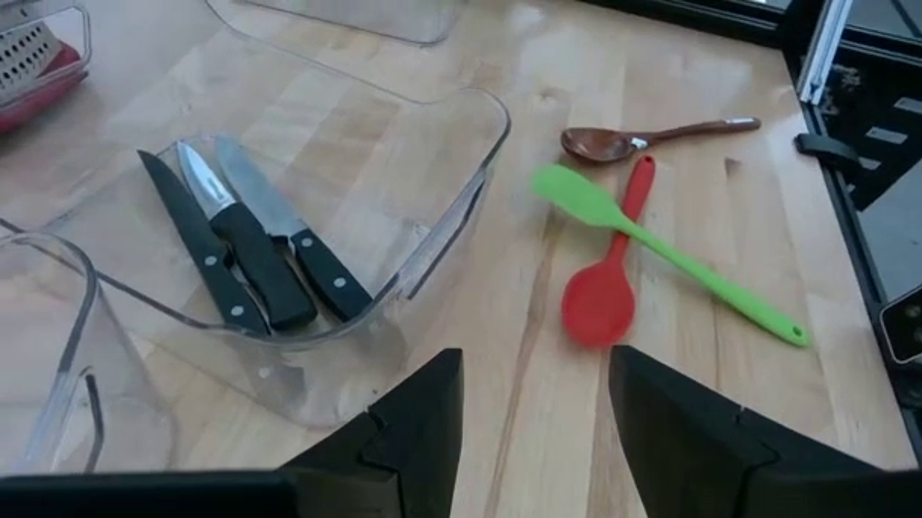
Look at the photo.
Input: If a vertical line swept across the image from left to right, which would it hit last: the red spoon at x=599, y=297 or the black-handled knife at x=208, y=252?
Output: the red spoon
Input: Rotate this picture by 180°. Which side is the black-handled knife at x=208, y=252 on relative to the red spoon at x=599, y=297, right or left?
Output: right
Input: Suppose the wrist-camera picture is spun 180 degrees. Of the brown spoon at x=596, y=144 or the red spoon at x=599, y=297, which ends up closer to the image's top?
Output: the red spoon
